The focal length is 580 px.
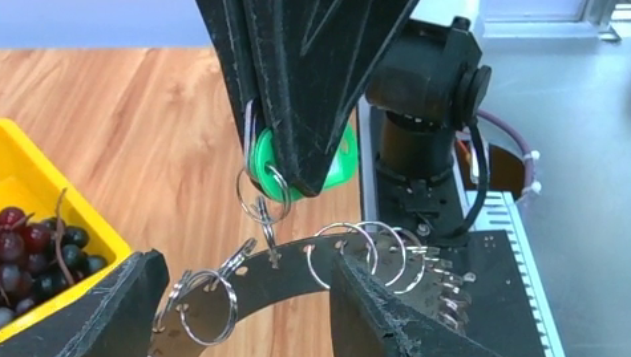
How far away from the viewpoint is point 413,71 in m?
0.434

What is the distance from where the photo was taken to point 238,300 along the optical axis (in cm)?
18.8

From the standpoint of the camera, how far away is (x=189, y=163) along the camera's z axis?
55.9 centimetres

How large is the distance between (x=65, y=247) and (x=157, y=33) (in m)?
0.465

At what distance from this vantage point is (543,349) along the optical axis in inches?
16.10

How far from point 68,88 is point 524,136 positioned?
1.655 ft

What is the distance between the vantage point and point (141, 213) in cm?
50.6

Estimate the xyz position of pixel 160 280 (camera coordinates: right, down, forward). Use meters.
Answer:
(-0.039, 0.026, 0.140)

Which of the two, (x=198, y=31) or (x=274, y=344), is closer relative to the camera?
(x=274, y=344)

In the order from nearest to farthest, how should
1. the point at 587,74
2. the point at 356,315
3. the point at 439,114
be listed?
the point at 356,315
the point at 439,114
the point at 587,74

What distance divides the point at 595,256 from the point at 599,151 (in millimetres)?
140

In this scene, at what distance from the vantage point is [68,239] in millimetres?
410

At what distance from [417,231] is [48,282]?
290 mm

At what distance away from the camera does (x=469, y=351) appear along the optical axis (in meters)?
0.095

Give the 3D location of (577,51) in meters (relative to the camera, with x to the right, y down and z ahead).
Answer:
(0.302, -0.148, 0.715)

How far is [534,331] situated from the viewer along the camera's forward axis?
1.377 feet

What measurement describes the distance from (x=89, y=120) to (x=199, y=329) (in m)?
0.483

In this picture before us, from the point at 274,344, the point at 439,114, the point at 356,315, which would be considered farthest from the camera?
the point at 439,114

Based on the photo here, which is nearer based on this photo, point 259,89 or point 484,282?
point 259,89

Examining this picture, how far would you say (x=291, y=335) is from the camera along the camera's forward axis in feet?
1.365

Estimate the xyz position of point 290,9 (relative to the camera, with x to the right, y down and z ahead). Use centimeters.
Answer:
(-0.7, -4.3, 14.7)

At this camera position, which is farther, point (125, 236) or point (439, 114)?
point (125, 236)

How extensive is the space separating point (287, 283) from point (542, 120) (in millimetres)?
492
